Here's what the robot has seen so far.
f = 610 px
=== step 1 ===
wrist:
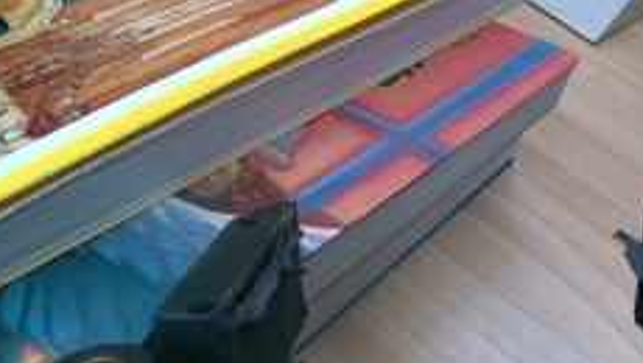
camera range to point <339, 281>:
156 mm
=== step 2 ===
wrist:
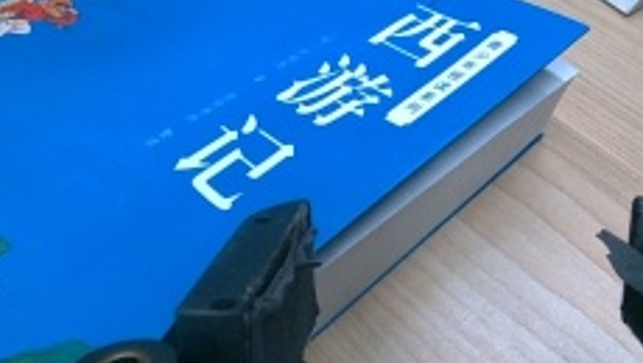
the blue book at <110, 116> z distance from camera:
165 mm
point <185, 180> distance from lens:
150 mm
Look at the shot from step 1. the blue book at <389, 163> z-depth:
140 mm
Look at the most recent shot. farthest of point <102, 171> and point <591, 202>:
Point <591, 202>
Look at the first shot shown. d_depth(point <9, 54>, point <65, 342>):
31 mm
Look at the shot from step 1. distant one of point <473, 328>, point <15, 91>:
Point <473, 328>
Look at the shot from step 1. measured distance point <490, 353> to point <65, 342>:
106 mm
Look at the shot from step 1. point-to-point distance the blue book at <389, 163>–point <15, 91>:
79 mm
